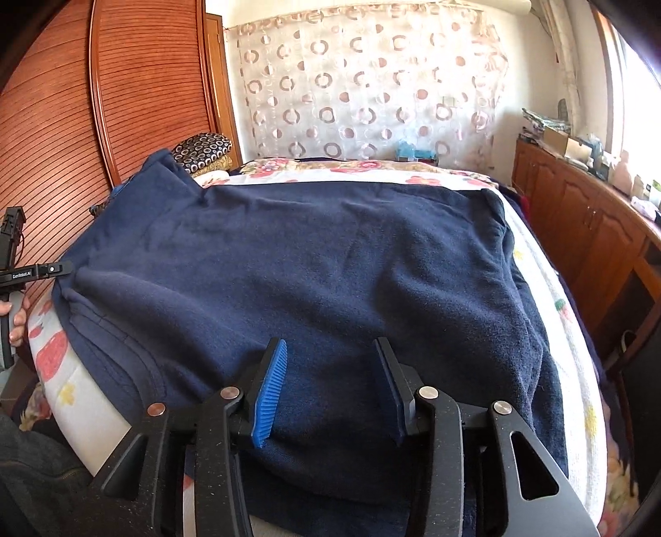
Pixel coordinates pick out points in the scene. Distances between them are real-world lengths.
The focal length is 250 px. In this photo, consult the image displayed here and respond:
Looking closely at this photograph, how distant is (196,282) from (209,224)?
101 millimetres

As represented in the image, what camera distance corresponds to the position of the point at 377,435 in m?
0.088

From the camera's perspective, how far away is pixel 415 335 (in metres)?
0.118

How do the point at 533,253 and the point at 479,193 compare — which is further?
the point at 479,193

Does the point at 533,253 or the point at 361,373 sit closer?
the point at 361,373

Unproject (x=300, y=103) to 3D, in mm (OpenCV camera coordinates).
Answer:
(-254, -1453, 1730)

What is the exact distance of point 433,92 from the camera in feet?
4.647

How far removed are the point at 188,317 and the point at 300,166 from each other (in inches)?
54.51

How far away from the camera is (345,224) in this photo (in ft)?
0.675

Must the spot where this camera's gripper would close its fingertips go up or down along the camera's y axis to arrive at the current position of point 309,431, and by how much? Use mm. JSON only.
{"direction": "down", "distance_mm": 25}

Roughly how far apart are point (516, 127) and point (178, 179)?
2233 millimetres

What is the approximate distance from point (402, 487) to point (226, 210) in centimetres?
29.1

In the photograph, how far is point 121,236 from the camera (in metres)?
0.249

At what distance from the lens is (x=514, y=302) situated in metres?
0.111

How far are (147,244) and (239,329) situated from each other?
0.203 m

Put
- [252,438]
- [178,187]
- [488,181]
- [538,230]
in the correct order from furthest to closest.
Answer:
[538,230] > [488,181] > [178,187] > [252,438]

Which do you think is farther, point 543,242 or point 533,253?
point 543,242

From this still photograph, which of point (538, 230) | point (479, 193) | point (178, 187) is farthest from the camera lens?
point (538, 230)

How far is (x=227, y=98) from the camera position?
5.683 ft

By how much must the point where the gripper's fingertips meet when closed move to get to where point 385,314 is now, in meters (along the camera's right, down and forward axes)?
(0.027, -0.019, 0.004)

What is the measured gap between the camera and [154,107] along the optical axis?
0.718 metres

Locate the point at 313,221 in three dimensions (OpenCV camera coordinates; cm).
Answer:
(-1.6, -5.2, 21.9)

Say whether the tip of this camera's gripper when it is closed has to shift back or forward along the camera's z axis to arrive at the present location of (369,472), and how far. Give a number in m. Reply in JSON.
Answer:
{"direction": "back", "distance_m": 0.048}

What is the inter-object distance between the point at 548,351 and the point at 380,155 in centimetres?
206.9

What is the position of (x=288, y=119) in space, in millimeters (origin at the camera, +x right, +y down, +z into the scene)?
(-364, -1363, 1849)

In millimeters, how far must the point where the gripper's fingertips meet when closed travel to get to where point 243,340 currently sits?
48

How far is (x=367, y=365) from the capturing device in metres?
0.115
